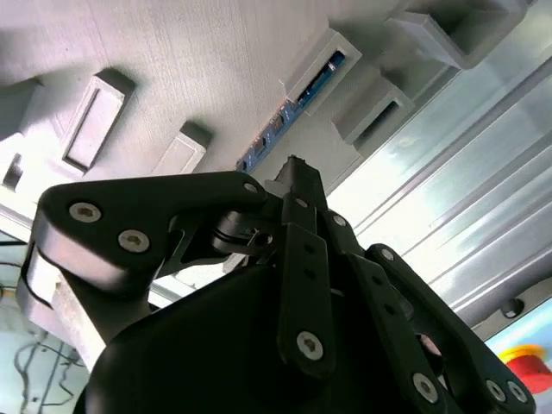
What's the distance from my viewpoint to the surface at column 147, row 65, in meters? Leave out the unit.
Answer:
0.171
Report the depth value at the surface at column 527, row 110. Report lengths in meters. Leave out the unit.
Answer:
0.192
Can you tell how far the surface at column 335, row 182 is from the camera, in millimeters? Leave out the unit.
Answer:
214
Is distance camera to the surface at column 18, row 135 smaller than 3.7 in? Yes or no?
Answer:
No.
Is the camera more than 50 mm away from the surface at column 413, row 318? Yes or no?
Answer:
Yes.
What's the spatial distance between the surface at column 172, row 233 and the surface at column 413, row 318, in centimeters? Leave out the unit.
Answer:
7.9
